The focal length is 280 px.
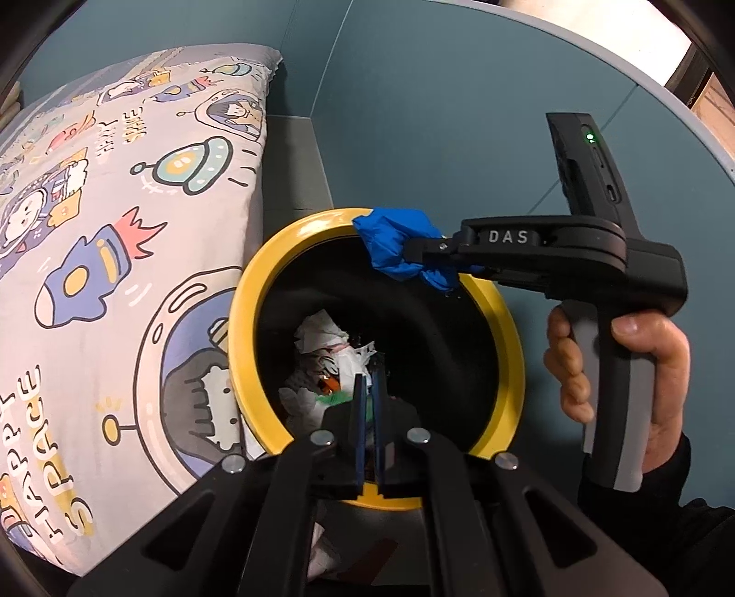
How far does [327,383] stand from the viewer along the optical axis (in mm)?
387

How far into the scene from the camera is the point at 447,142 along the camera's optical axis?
1.497ft

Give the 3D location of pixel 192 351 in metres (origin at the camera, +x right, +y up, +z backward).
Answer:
(-0.156, -0.035, -0.216)

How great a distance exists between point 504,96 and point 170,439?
604 mm

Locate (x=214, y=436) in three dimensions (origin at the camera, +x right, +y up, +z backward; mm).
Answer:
(-126, -102, -192)

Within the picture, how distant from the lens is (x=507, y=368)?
25.5 centimetres

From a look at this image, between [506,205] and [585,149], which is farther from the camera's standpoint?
[506,205]

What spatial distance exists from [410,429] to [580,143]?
0.531 feet

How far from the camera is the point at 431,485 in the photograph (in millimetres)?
60

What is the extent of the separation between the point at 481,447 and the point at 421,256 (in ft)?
0.544

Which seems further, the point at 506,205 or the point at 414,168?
the point at 414,168

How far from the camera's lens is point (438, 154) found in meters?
0.489

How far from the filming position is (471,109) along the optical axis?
0.383 m

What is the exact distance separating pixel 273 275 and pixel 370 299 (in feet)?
0.572

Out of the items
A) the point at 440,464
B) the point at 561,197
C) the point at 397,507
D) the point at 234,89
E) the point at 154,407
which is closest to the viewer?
the point at 440,464

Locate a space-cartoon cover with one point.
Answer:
(115, 229)

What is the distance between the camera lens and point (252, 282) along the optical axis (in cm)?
19.7

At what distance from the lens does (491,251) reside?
12.4cm
